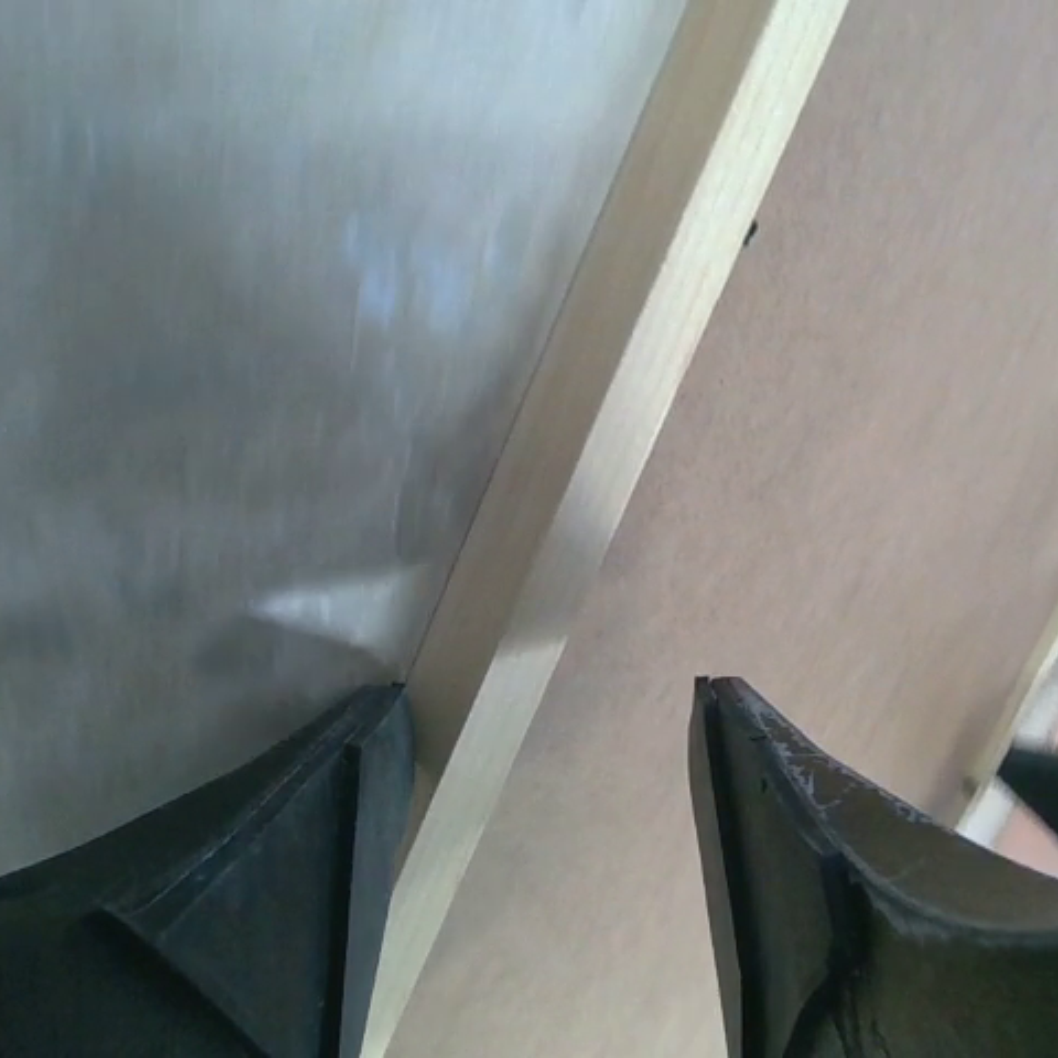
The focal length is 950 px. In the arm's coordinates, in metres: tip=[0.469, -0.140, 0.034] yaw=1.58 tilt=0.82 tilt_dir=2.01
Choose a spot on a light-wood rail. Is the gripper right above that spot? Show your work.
Light-wood rail: at (627, 422)
Where the gripper would land: (527, 680)
Error right in the image ~ 0.019 m
Error up in the image ~ 0.040 m
Image right, in the arm's axes = (cos(yaw), sin(yaw)) = (cos(1.58), sin(1.58)) = (-0.009, 1.000)
Image up, in the arm's axes = (-sin(yaw), cos(yaw)) = (-1.000, -0.009)
Move = error right * image right + error up * image up = 0.019 * (-0.009, 1.000) + 0.040 * (-1.000, -0.009) = (-0.040, 0.019) m
Goal = tip + move = (0.469, -0.140) + (-0.040, 0.019) = (0.429, -0.121) m
Length of the move = sqrt((-0.040)**2 + 0.019**2) = 0.044 m
Lined up (within 0.02 m)? 0.044 >= 0.02, so no
